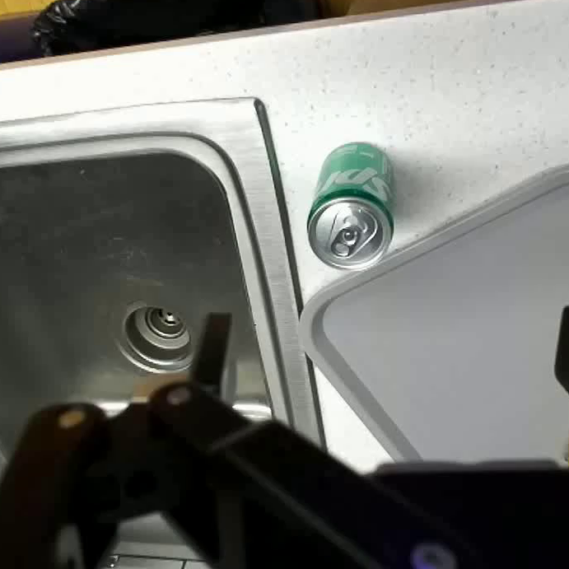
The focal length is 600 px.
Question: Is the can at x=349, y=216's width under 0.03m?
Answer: no

